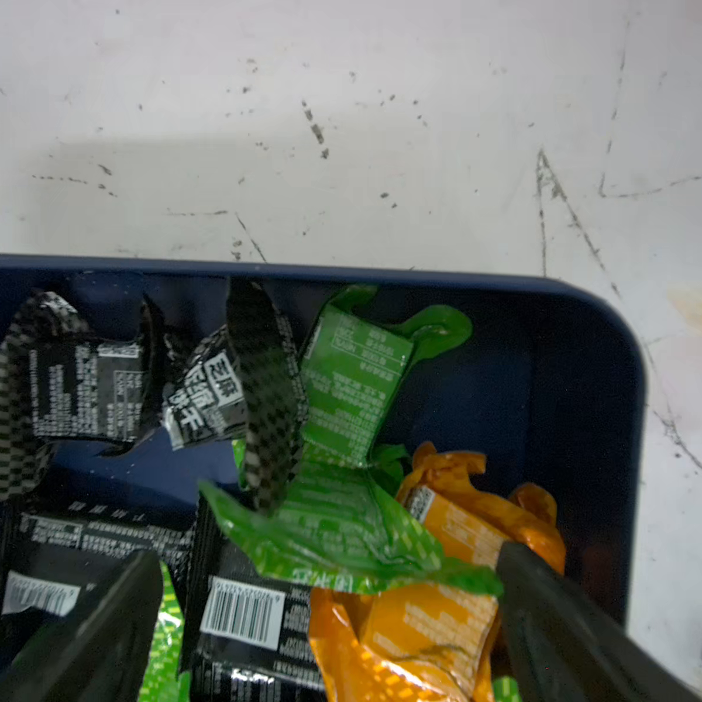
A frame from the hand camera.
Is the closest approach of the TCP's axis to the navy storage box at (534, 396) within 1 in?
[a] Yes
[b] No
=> b
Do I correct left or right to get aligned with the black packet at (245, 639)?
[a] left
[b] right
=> a
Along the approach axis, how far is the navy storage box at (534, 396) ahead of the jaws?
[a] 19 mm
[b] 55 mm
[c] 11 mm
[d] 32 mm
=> b
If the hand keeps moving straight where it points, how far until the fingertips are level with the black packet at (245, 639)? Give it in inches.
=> 0.4 in
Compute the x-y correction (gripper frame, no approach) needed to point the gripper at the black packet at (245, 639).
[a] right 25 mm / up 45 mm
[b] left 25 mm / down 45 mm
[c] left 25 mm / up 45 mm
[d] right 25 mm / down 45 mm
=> b
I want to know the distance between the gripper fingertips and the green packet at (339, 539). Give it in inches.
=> 0.3 in
